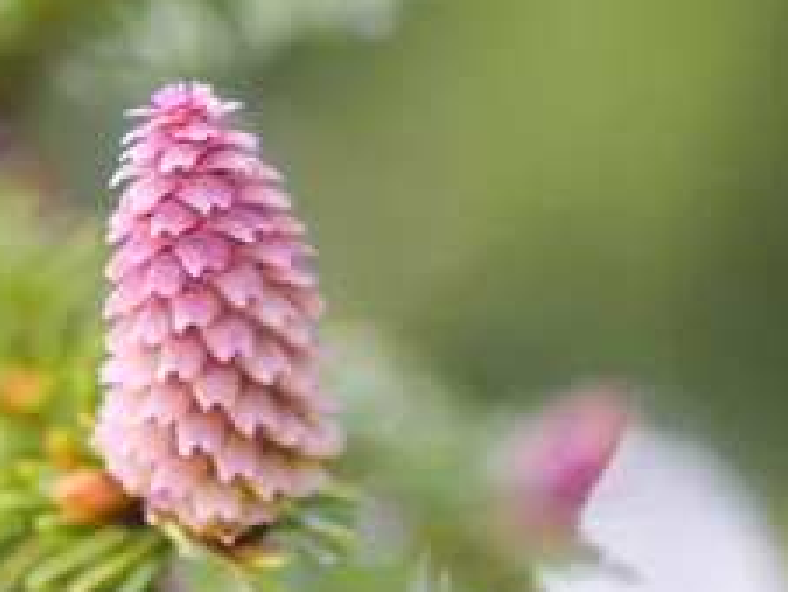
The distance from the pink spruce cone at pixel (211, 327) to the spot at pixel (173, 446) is 0.010 meters.
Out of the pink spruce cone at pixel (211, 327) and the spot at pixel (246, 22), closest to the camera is the pink spruce cone at pixel (211, 327).
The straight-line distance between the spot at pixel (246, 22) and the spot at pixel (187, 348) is 0.082 meters.
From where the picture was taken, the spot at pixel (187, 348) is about 0.209 meters away.
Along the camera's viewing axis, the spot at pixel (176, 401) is 0.211 meters out.
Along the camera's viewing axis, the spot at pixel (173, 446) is 0.213 meters out.
